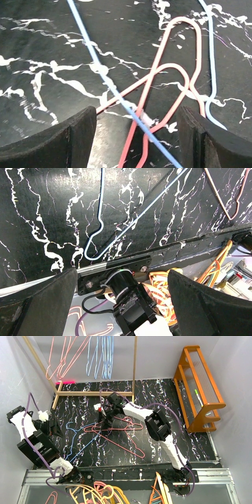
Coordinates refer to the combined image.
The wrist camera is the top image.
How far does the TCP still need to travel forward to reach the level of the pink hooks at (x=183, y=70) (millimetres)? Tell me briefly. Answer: 66mm more.
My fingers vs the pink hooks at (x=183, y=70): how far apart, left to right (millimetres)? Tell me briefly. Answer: Should be 44mm to the right.
